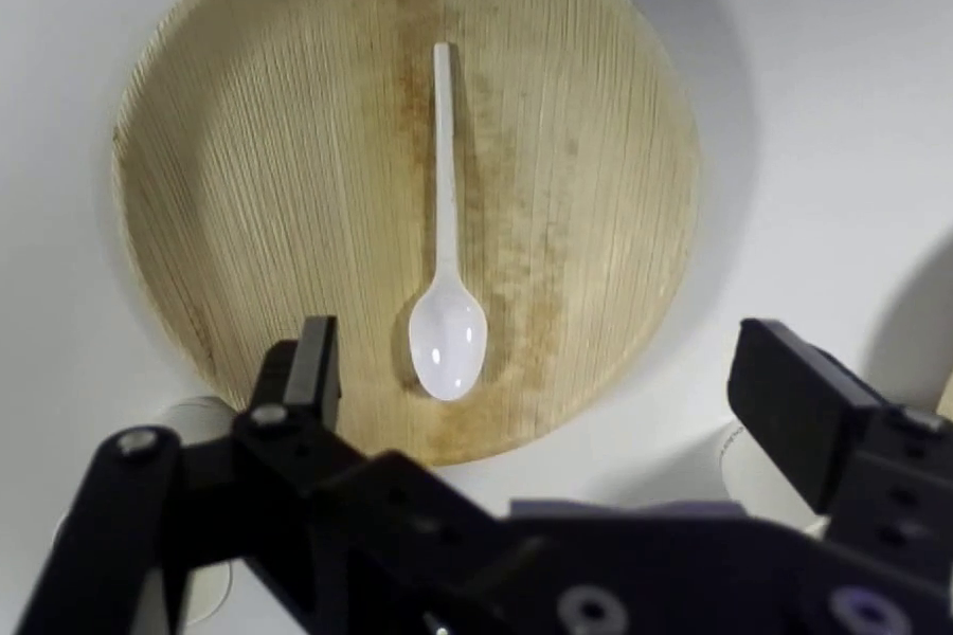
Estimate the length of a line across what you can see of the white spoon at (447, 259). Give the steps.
Physical span ≈ 16.9 cm
Opposite edges: (447, 44), (447, 400)
Apparent span = 400 - 44 = 356 px
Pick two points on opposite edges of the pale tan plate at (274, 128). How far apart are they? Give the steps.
Physical span ≈ 24.5 cm
Opposite edges: (133, 79), (682, 271)
Apparent span = √((682 - 133)² + (271 - 79)²) = 582 px
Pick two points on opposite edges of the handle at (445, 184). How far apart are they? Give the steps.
Physical span ≈ 10.4 cm
Opposite edges: (444, 42), (447, 273)
Apparent span = √((447 - 444)² + (273 - 42)²) = 231 px
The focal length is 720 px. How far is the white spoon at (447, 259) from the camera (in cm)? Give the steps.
Depth = focal length · physical span / apparent span = 720 · 16.9 / 356 = 34.2 cm
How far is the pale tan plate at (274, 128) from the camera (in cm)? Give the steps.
Depth = focal length · physical span / apparent span = 720 · 24.5 / 582 = 30.3 cm
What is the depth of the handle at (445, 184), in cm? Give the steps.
Depth = focal length · physical span / apparent span = 720 · 10.4 / 231 = 32.4 cm
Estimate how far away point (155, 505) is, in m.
0.095
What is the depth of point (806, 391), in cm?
12.9
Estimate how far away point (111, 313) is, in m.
0.366
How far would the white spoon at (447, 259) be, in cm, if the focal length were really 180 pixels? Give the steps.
Depth = focal length · physical span / apparent span = 180 · 16.9 / 356 = 8.5 cm
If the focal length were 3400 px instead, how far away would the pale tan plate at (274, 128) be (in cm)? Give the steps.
Depth = focal length · physical span / apparent span = 3400 · 24.5 / 582 = 143.1 cm
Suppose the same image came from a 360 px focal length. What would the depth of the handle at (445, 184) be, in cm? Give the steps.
Depth = focal length · physical span / apparent span = 360 · 10.4 / 231 = 16.2 cm
